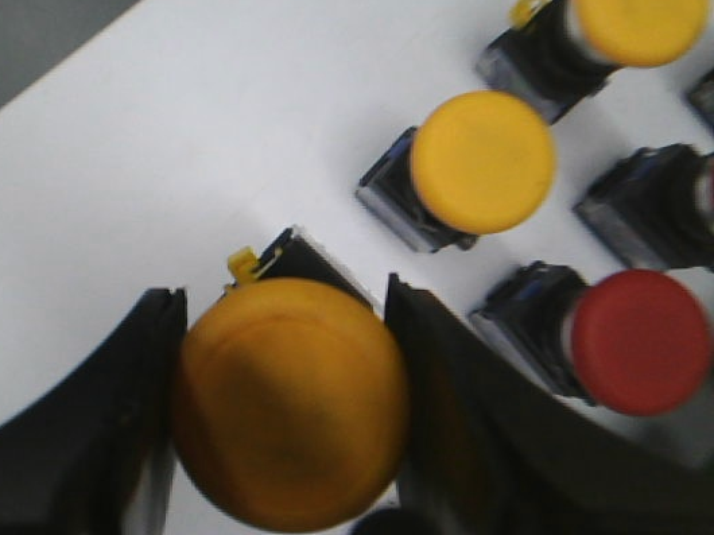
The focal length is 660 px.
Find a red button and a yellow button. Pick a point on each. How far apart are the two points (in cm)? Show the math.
Red button: pixel (640, 338), depth: about 17.2 cm
Yellow button: pixel (481, 151), depth: about 17.6 cm
Difference across the image: about 6.3 cm
Depth difference = 17.6 - 17.2 = 0.4 cm
Distance = sqrt(difference across the image^2 + depth difference^2) = sqrt(6.3^2 + 0.4^2) = 6.3 cm
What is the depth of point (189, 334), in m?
0.113
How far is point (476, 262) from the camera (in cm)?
25.1
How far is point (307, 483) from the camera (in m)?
0.101
